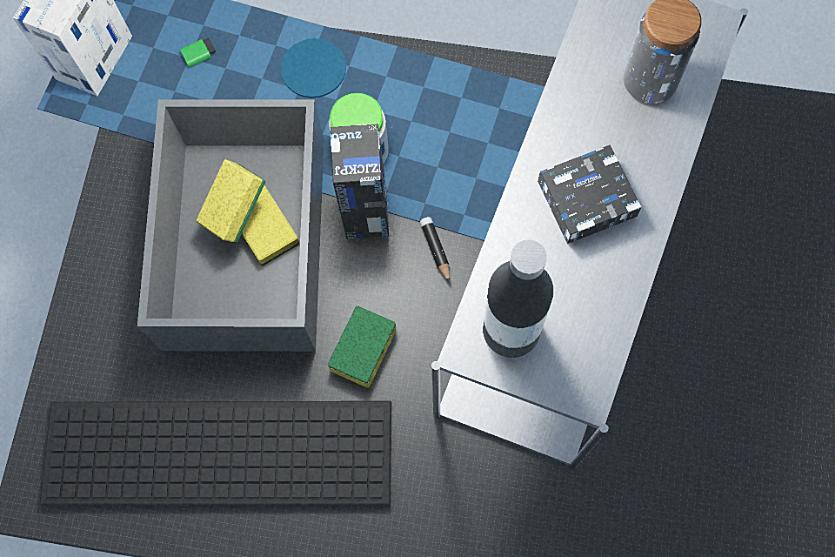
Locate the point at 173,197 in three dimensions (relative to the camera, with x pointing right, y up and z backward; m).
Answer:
(-0.321, 0.106, -1.414)

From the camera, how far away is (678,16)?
107.8 cm

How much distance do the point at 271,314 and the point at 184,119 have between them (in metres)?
0.279

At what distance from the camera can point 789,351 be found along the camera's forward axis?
1381 mm

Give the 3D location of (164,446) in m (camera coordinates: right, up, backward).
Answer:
(-0.316, -0.209, -1.343)

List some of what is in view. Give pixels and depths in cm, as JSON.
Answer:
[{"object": "keyboard", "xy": [217, 453], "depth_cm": 133.9}, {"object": "sponge", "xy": [362, 346], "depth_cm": 136.0}]

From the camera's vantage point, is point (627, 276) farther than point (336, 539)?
No

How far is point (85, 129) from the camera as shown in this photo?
2.163 meters

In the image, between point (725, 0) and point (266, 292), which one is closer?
point (266, 292)

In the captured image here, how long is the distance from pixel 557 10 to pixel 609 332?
1273 mm

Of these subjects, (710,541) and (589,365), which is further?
(710,541)

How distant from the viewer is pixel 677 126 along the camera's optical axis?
118.3cm

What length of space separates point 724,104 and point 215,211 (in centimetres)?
71.2

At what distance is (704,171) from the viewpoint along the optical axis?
1.460 m

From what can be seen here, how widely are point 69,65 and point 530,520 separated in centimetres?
84.9

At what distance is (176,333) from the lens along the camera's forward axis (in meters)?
1.313

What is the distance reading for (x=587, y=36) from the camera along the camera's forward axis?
1.220 metres

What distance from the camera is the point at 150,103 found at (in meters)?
1.507
